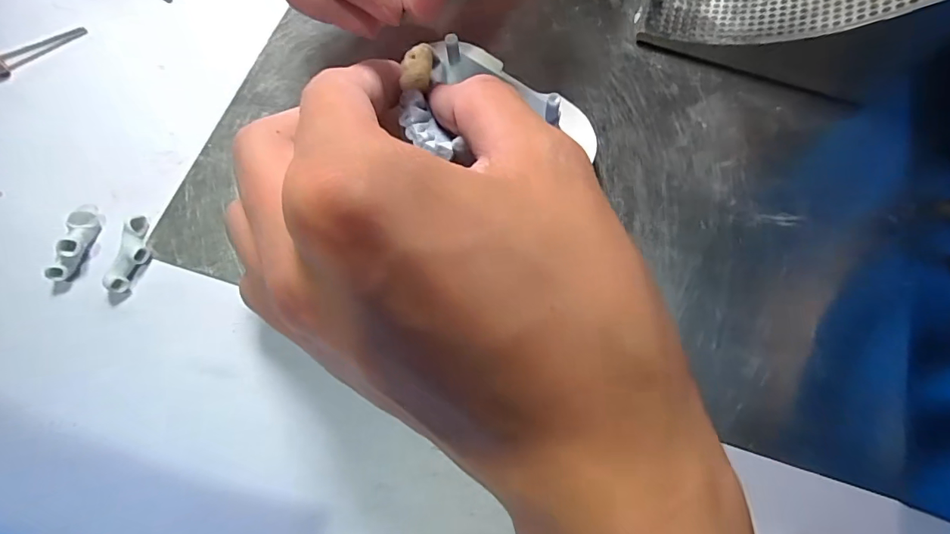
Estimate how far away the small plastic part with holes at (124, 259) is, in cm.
15.8
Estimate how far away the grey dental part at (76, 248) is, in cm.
15.8
